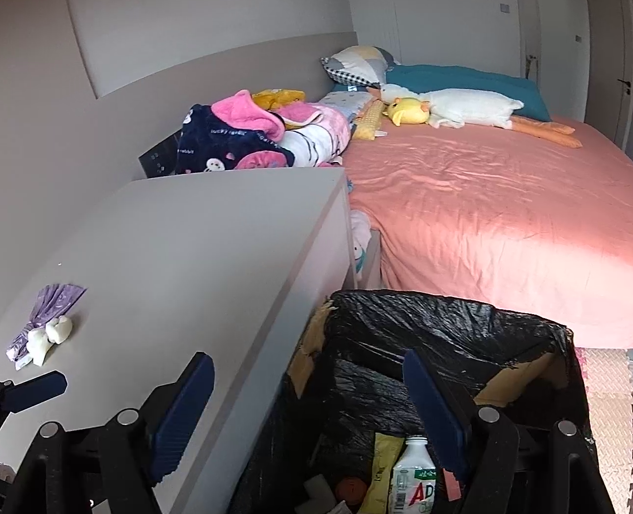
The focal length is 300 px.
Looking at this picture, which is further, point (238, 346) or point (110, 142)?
point (110, 142)

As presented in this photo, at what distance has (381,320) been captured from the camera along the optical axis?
358 mm

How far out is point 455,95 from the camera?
1249 millimetres

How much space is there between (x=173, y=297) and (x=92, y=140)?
1.538 feet

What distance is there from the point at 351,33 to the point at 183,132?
2306 mm

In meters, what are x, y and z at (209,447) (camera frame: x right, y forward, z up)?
(-0.076, 0.173, -0.135)

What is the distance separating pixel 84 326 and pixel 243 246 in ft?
0.710

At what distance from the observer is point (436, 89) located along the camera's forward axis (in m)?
1.404

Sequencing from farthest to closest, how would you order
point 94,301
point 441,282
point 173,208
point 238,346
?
1. point 441,282
2. point 173,208
3. point 94,301
4. point 238,346

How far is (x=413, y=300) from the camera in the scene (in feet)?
1.121

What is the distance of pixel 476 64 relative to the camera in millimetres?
2084

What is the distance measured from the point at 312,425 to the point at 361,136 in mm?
1143

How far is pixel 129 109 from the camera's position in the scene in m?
0.534

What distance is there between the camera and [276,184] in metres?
0.416

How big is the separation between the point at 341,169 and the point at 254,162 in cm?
21.9

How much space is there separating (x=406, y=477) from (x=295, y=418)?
193mm

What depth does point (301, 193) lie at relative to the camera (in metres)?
0.383

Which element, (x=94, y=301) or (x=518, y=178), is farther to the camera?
(x=518, y=178)

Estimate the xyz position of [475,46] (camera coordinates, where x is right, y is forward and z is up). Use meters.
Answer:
(1.464, 1.969, 1.962)

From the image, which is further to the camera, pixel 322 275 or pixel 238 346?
pixel 322 275

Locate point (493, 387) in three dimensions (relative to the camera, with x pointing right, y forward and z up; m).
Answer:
(0.271, 0.368, -0.193)

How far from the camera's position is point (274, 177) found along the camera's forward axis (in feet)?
1.410

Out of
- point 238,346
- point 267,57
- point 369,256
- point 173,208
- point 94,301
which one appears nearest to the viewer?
point 238,346
